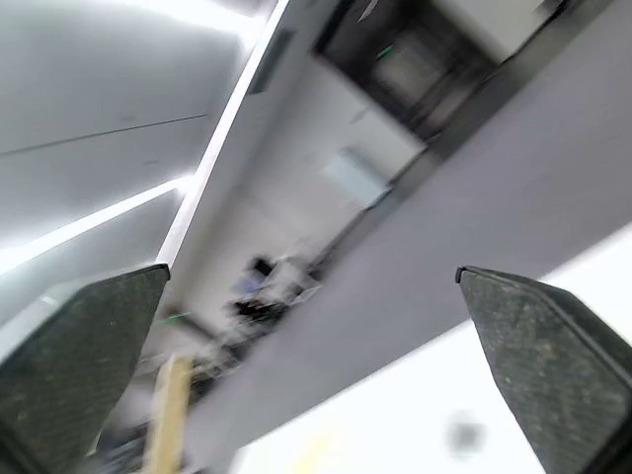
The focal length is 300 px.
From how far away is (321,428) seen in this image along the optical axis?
541 millimetres

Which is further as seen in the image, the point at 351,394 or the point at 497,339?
the point at 351,394

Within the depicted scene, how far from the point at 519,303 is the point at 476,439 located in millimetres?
293

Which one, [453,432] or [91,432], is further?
[453,432]

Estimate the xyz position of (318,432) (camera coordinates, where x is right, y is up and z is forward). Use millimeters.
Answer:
(7, -319, 539)

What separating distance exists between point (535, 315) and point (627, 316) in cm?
27.8

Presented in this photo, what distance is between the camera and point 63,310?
0.180 feet

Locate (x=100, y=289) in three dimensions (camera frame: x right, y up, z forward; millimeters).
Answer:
(-45, -7, 63)

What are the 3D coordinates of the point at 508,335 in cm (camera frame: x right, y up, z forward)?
(4.5, -1.9, 7.0)

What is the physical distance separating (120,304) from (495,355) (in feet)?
0.30

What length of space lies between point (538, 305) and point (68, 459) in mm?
97

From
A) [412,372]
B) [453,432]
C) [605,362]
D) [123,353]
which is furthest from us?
[412,372]

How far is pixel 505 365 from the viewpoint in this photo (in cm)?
7.1

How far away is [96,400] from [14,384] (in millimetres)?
20

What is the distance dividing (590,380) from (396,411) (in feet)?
1.33

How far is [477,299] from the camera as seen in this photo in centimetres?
8.2

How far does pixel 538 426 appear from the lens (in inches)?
2.42

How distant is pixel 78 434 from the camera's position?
58 millimetres

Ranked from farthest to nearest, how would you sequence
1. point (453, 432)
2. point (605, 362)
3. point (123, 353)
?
point (453, 432) > point (123, 353) > point (605, 362)

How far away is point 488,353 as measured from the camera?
0.254ft

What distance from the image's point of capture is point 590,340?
0.169 feet

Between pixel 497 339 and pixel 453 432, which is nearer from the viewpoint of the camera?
pixel 497 339

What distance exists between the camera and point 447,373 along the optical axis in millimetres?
370
